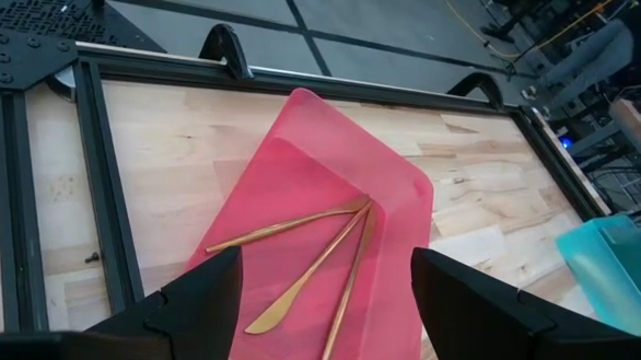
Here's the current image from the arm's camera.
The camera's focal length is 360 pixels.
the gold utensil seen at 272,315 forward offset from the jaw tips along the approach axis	5.7 inches
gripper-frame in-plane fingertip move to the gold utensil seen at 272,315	left by 1.1 inches; down by 5.2 inches
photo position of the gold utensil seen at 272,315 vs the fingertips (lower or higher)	lower
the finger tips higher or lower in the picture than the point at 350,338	higher
